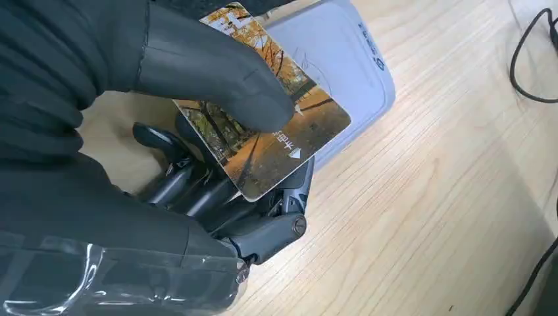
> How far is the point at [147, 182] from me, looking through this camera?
The distance between the camera and the point at [147, 182] comes out to 28.3 centimeters.
